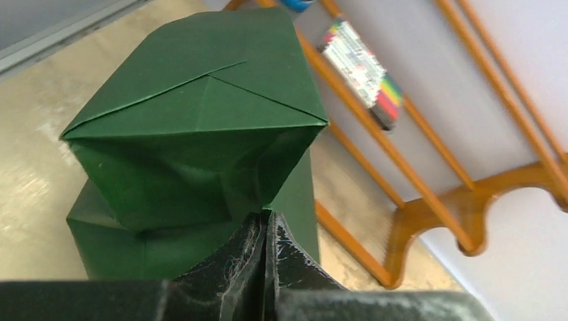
The segment joining the surface at [285, 283] and the surface at [531, 109] has a length of 54 centimeters.
Weighing the surface at [531, 109] against the surface at [229, 229] for camera distance, the nearer is the surface at [229, 229].
As the crow flies, the surface at [92, 91] to the surface at [507, 72] is 51 centimeters.
Of the surface at [190, 184] and the surface at [92, 91], the more distant from the viewpoint is the surface at [92, 91].
